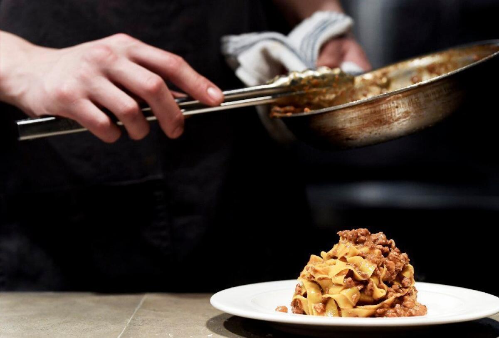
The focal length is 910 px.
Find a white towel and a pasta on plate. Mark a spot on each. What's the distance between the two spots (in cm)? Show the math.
White towel: pixel (284, 53), depth ≈ 96.7 cm
Pasta on plate: pixel (357, 280), depth ≈ 70.1 cm
Gap in the image plane ≈ 21.3 cm
Depth gap = 96.7 - 70.1 = 26.6 cm
Straight-line distance = sqrt(gap in the image plane^2 + depth gap^2) = sqrt(21.3^2 + 26.6^2) = 34.1 cm
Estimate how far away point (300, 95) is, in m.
0.848
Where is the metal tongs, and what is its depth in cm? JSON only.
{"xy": [233, 99], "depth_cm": 84.0}
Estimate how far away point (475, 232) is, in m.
1.247
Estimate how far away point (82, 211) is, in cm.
97.3
